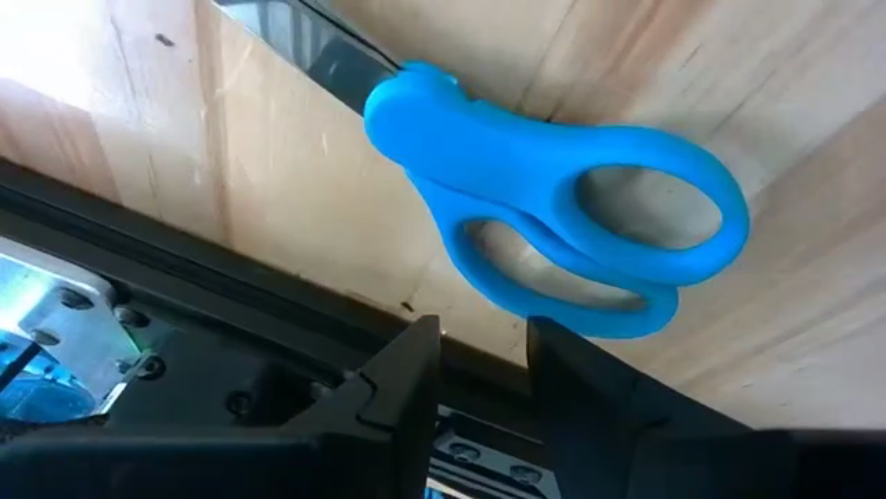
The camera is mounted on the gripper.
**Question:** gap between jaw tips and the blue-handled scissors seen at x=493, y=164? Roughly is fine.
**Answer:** About 0.05 m.

